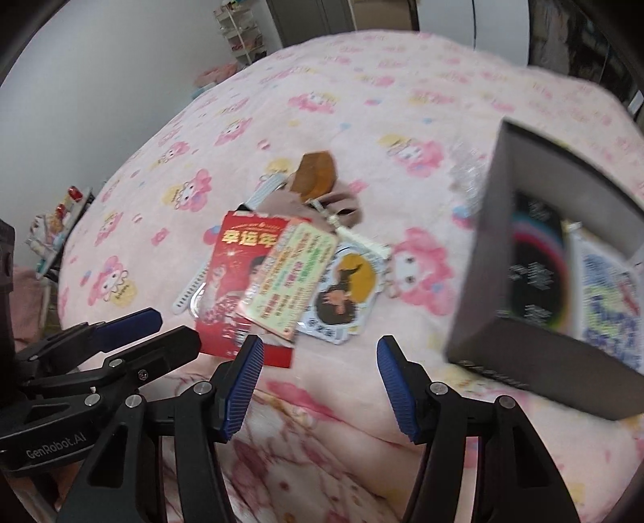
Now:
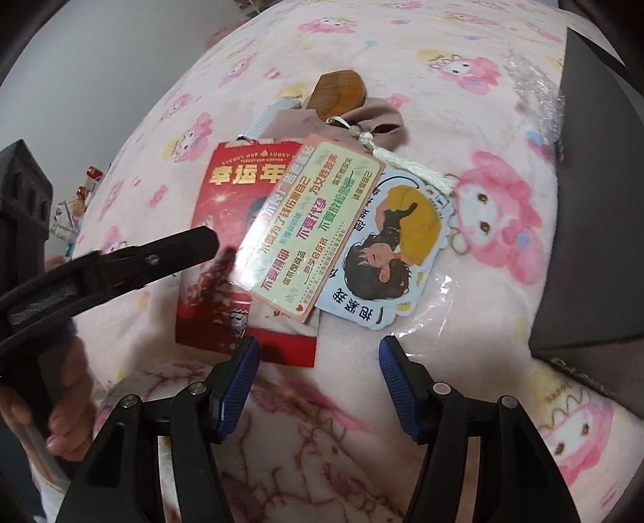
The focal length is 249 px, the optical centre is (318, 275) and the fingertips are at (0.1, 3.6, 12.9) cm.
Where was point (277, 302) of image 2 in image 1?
[271, 326]
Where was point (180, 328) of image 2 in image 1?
[197, 340]
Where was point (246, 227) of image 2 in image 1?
[249, 276]
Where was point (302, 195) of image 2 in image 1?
[287, 259]
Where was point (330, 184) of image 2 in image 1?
[305, 253]
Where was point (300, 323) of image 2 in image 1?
[285, 339]
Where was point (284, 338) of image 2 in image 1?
[271, 348]
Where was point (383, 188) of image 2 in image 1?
[339, 255]
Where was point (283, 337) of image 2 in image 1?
[270, 347]
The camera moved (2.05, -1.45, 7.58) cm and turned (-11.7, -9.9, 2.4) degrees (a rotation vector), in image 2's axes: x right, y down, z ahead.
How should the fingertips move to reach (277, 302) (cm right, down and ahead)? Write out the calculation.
In image 1: (271, 326)
Lens distortion: small
With the camera's turn undone = (271, 326) rotated by (11.7, 9.9, -2.4) degrees = (316, 275)
Shift in x = 316 - 277 = 39 px
Pixels from centre = 316 - 318 = -2 px
Depth = (focal length * move right - pixels from centre * move ahead) / shift = (249 * 2.05 - (-2) * 7.58) / 39 = (510.45 - (-15.16)) / 39 = 525.61 / 39 = 13.5 cm
Right of the camera = (x - centre x) * depth / focal length = (277 - 318) * 13.5 / 249 = -2.2 cm
Down from the camera = (y - centre y) * depth / focal length = (302 - 275) * 13.5 / 249 = 1.5 cm
From the fingertips = (right, down, depth) - fingertips = (-2.2, 1.5, 13.5) - (0.1, 3.6, 12.9) = (-2.3, -2.1, 0.6) cm
Between the fingers? no
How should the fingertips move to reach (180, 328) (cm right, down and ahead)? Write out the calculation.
In image 1: (197, 340)
Lens distortion: significant, but it mostly cancels in the depth
With the camera's turn undone = (197, 340) rotated by (11.7, 9.9, -2.4) degrees = (251, 289)
Shift in x = 251 - 180 = 71 px
Pixels from centre = 251 - 318 = -67 px
Depth = (focal length * move right - pixels from centre * move ahead) / shift = (249 * 2.05 - (-67) * 7.58) / 71 = (510.45 - (-507.86)) / 71 = 1018.31 / 71 = 14.3 cm
Right of the camera ~ -9.0 cm
Down from the camera ~ 3.5 cm
From the fingertips = (right, down, depth) - fingertips = (-9.0, 3.5, 14.3) - (0.1, 3.6, 12.9) = (-9.1, -0.1, 1.4) cm
Between the fingers? no
